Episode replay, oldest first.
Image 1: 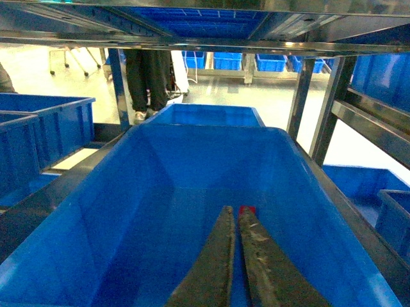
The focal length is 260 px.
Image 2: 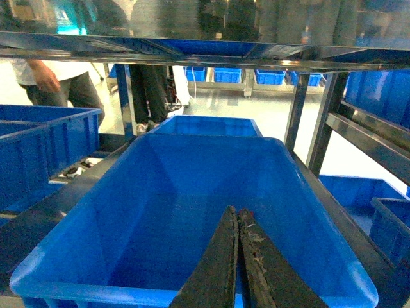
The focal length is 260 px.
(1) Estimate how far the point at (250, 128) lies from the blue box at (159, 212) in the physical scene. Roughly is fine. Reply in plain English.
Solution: Roughly 54 centimeters.
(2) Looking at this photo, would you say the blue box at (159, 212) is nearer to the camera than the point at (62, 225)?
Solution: Nope
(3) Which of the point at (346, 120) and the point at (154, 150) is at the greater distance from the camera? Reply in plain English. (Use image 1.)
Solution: Farther: the point at (346, 120)
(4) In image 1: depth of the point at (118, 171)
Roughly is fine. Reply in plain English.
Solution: 43 centimeters, roughly.
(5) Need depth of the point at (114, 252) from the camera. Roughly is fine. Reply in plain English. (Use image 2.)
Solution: 41 centimeters, roughly.
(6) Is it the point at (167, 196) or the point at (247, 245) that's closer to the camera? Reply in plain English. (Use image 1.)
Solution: The point at (247, 245) is the nearer one.
